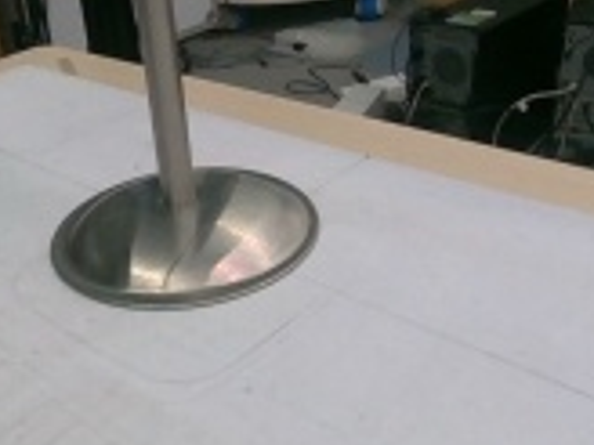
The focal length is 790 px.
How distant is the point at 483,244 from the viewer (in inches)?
16.11

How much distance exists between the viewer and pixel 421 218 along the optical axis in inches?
17.07

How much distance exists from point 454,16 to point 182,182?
152.4cm

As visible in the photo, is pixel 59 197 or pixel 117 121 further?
pixel 117 121

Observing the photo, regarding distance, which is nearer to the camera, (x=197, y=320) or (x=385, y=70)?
(x=197, y=320)

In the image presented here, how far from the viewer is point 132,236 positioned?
41.7 centimetres

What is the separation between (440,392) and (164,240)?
16.5 cm

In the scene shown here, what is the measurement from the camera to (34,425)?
0.304 metres

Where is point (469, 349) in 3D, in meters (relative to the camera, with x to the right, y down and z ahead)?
(0.068, 0.051, 0.337)

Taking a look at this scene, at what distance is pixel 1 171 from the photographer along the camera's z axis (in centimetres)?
51.8

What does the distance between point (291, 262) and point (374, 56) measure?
246.7cm

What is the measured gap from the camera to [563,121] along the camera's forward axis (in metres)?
1.882

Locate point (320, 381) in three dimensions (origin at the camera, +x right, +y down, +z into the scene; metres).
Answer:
(0.008, 0.064, 0.323)

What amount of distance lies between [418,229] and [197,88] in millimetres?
281

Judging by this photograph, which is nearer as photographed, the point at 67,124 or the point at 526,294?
the point at 526,294

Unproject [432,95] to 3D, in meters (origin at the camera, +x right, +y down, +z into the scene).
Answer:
(0.301, -0.291, 1.864)

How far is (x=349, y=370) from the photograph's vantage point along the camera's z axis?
0.329 metres

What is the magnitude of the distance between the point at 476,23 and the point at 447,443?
1.585 m

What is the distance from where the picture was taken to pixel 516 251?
0.401 m

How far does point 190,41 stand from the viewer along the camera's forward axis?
3.083m

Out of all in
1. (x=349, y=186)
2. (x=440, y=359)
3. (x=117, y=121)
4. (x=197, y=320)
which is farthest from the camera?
(x=117, y=121)

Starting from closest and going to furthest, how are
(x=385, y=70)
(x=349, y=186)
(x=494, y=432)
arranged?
(x=494, y=432)
(x=349, y=186)
(x=385, y=70)

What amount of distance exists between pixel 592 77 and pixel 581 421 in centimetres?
164.0
